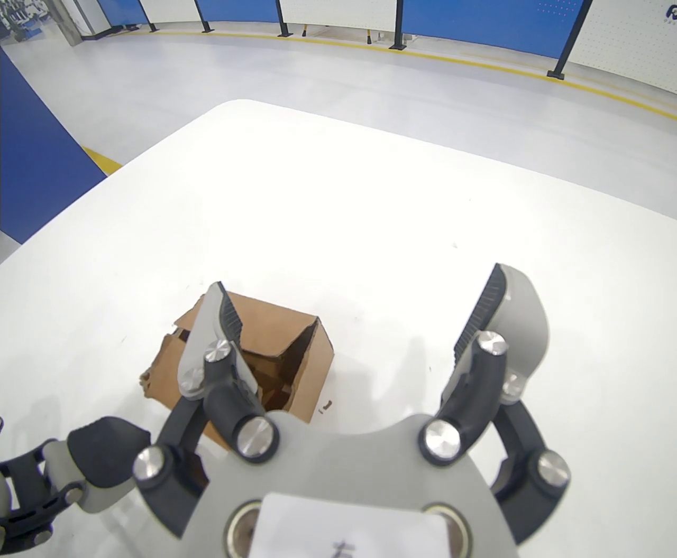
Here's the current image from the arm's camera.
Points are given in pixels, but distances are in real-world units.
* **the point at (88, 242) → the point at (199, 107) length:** 92.5 inches
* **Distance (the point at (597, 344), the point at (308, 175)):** 14.7 inches
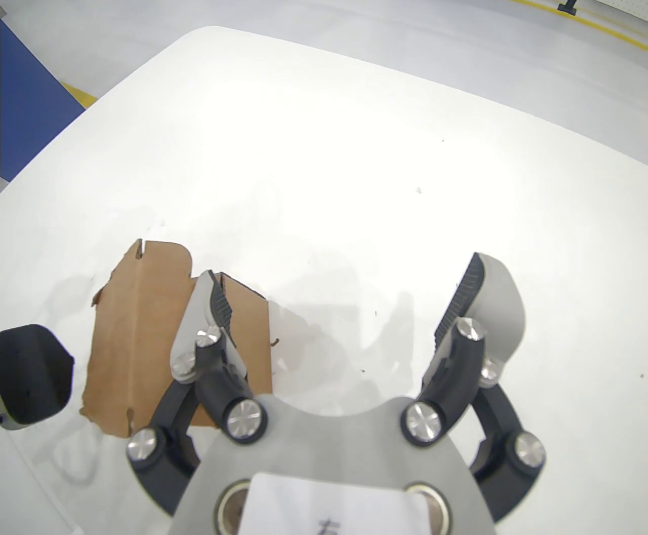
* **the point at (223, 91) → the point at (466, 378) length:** 17.4 inches
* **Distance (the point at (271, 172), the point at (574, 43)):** 96.8 inches
